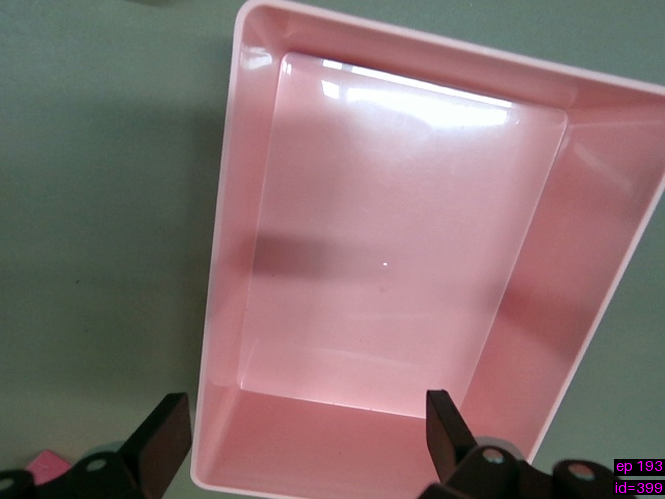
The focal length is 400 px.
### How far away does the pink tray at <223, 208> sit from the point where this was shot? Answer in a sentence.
The depth is 0.228 metres.

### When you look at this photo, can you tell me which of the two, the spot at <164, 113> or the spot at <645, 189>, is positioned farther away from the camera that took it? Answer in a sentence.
The spot at <164, 113> is the more distant one.

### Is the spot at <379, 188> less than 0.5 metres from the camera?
Yes

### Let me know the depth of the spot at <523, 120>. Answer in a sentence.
It's 0.300 metres away.

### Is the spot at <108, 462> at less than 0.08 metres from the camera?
No

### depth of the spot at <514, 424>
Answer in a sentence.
It's about 0.307 metres away.

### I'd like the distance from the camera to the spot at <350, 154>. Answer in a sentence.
It's roughly 0.310 metres from the lens.

